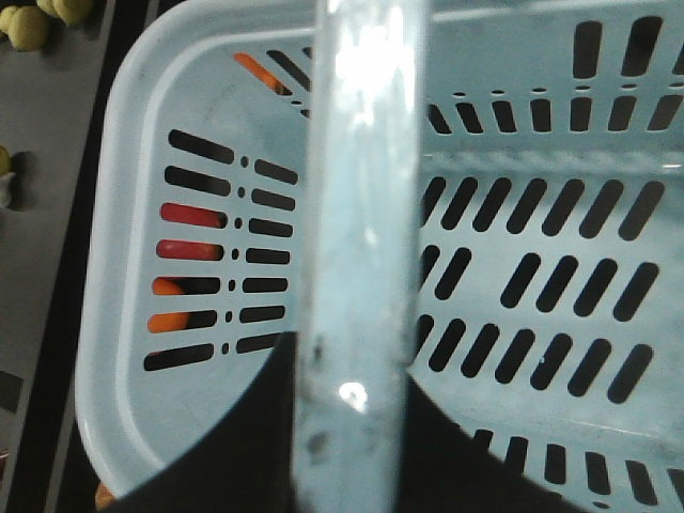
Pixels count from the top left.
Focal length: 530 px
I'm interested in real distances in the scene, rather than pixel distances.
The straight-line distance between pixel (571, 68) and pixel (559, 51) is 1.5cm.
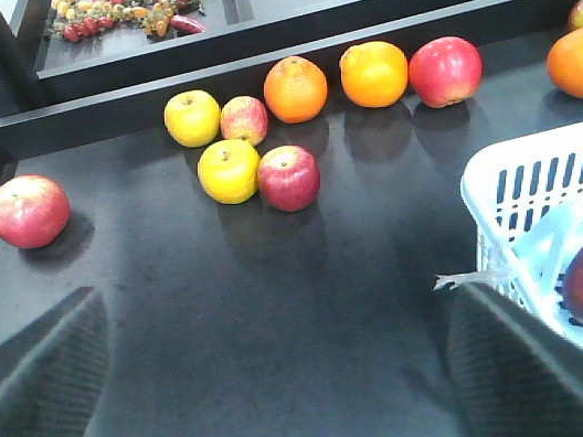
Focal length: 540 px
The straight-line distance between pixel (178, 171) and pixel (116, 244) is 13.7cm.
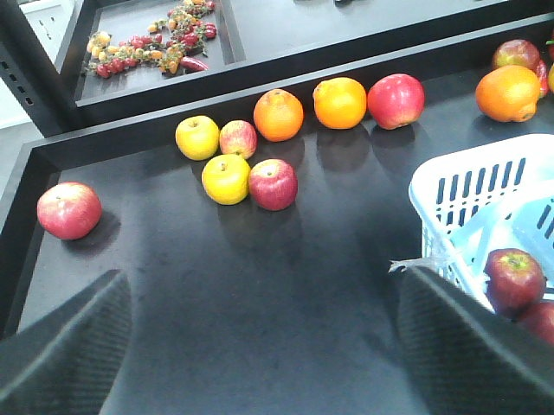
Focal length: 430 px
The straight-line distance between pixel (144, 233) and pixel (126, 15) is 90.3cm.
